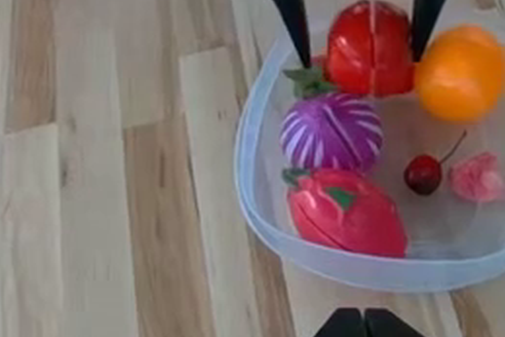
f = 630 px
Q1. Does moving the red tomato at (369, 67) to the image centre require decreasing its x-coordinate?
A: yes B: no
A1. A

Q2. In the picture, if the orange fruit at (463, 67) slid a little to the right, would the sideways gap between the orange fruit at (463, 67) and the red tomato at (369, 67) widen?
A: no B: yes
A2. B

